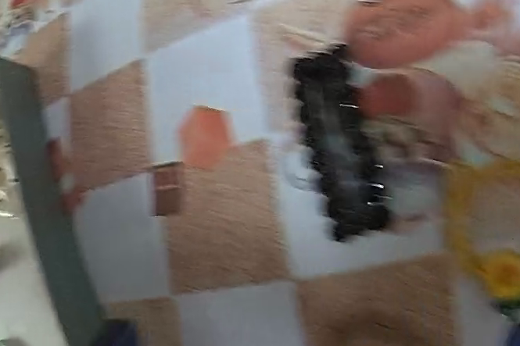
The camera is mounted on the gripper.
Edge to edge, the black hair clip @ column 348, row 166 spans 24 mm.
The maximum extent of the black hair clip @ column 348, row 166 is roughly 77 mm.
As far as I can tell, the black hair clip @ column 348, row 166 is 192 mm from the camera.
